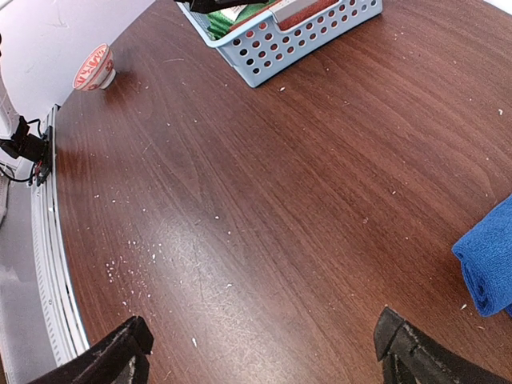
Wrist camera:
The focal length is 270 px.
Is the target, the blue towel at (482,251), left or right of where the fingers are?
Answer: Right
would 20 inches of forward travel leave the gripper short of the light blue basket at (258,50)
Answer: No
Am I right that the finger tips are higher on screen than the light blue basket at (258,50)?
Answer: No
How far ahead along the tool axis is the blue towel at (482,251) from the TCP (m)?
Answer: 0.031 metres
